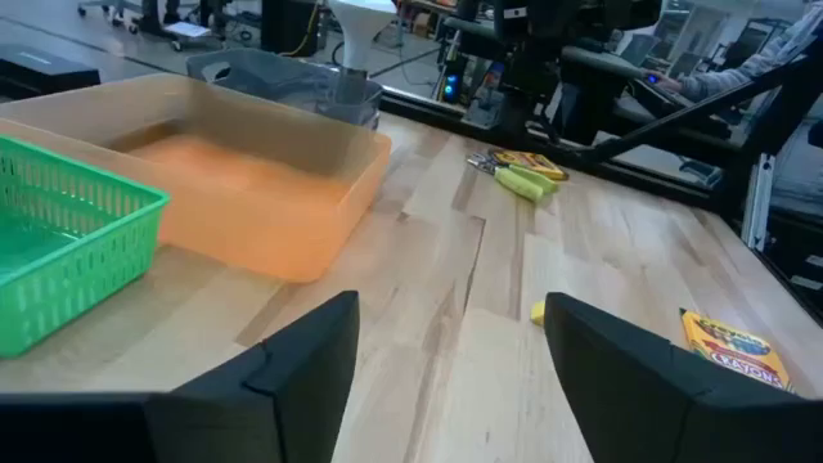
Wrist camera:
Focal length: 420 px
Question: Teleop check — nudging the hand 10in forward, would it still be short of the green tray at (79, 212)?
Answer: No.

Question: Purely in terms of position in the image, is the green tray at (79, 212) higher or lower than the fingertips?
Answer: Higher.

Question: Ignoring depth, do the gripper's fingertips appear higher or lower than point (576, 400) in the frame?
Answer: Higher.

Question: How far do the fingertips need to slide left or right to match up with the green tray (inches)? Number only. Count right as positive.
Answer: -9.7

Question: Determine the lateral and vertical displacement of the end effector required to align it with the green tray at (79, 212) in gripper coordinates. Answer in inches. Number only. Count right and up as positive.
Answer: [-9.7, -1.1]

